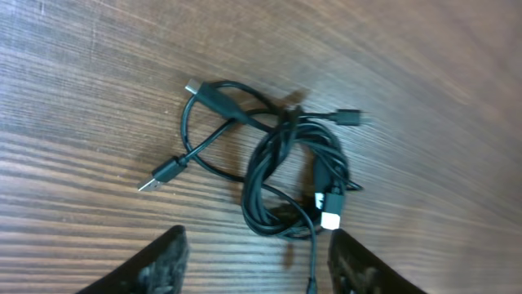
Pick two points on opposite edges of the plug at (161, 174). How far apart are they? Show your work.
Real size ≈ 3.4 cm
Opposite edges: (140, 190), (185, 158)
Size in pixels = sqrt((185 - 140)^2 + (190 - 158)^2) = 55 px
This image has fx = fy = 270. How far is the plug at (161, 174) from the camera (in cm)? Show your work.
Depth = focal length * real size / size in pixels = 270 * 3.4 / 55 = 16.7 cm
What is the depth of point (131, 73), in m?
0.140
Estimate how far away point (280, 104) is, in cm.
18.1
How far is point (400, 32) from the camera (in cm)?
20.4
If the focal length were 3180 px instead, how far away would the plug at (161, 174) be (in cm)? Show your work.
Depth = focal length * real size / size in pixels = 3180 * 3.4 / 55 = 196.6 cm
